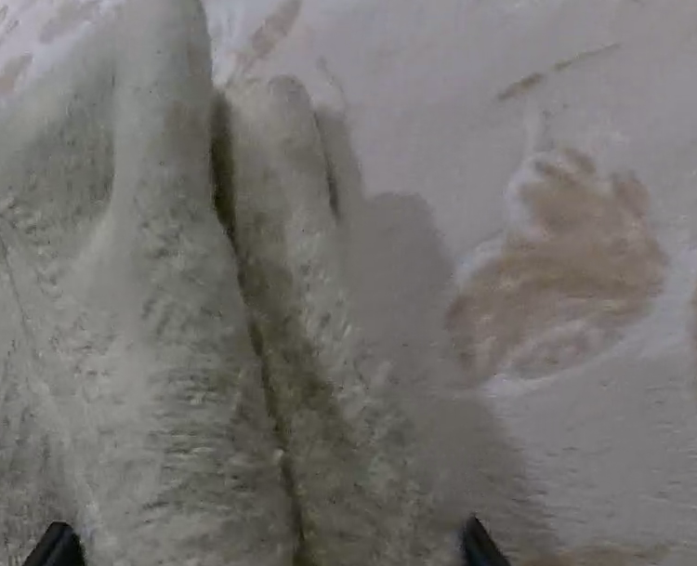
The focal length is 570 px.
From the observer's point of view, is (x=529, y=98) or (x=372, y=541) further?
(x=529, y=98)

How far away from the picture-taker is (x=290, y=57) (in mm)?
228

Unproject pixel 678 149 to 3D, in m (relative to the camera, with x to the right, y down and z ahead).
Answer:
(0.096, -0.042, 0.143)

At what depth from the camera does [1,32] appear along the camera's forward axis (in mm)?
493

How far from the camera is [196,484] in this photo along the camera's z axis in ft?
0.291

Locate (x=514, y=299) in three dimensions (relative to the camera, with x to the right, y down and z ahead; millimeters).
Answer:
(42, 3, 141)

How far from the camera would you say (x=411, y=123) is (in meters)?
0.182

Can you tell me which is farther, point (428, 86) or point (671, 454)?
point (428, 86)

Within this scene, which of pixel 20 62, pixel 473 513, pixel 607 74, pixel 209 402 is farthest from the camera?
pixel 20 62

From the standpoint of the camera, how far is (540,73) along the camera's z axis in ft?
0.571

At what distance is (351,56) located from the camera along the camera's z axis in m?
0.212

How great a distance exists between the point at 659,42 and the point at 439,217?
0.106m

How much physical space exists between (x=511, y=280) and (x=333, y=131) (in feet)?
0.279

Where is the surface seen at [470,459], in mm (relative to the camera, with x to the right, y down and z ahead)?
(29, 40, 126)

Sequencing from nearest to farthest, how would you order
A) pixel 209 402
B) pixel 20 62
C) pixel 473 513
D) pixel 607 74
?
pixel 209 402 < pixel 473 513 < pixel 607 74 < pixel 20 62

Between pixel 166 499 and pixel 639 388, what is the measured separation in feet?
0.344

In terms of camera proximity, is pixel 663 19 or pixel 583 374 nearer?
pixel 583 374

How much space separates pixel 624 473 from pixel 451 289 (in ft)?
0.210

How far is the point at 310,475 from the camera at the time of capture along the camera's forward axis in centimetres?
10.3

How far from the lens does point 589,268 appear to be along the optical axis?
13.8 cm

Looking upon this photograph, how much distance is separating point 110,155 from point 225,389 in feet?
0.241

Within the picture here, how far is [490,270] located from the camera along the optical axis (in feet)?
0.483

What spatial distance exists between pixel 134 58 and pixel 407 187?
86mm
